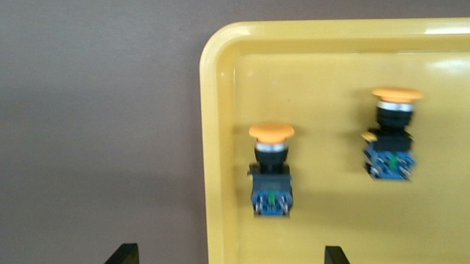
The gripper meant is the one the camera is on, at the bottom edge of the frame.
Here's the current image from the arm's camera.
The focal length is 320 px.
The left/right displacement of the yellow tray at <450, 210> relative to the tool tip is 20 cm right.
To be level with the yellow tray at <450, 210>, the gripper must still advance 13 cm.
